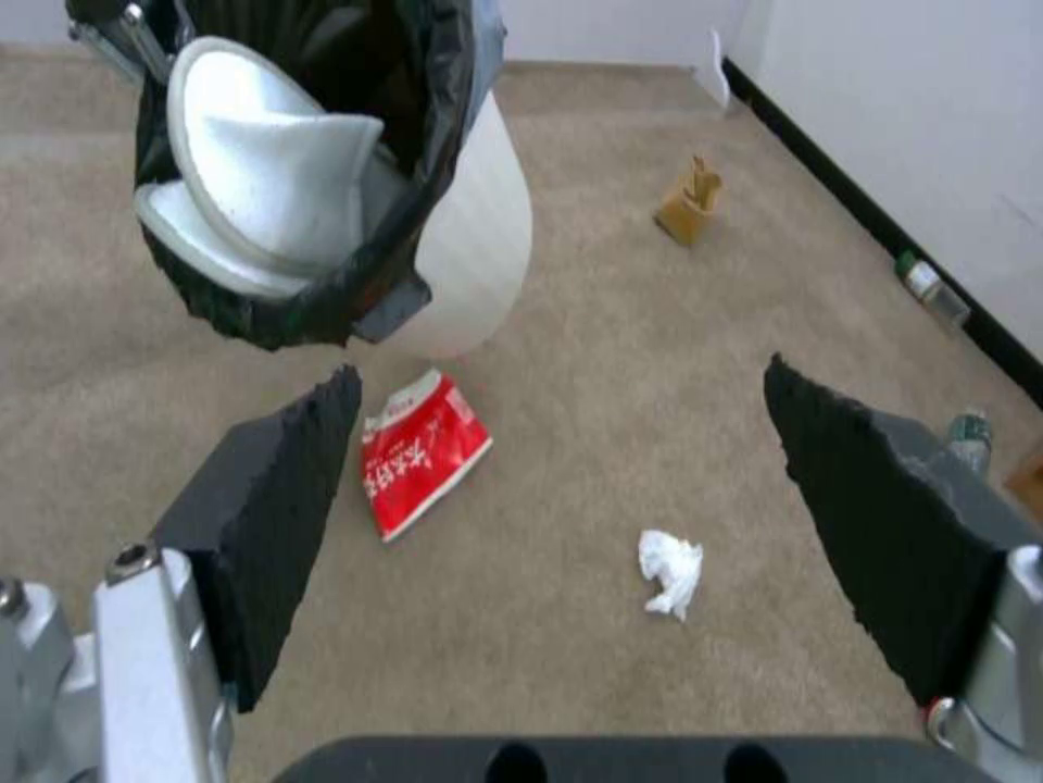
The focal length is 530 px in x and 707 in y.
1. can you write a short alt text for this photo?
a robot gripper's view of a carpeted floor scattered with litter, with a lined trash bin at the upper left.
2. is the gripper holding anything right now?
no, its dark jaws are wide open and there's nothing gripped between them.
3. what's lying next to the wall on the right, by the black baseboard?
a clear bottle with a green cap is lying on the carpet next to the baseboard.
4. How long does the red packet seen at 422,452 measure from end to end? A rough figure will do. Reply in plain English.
About 6 inches.
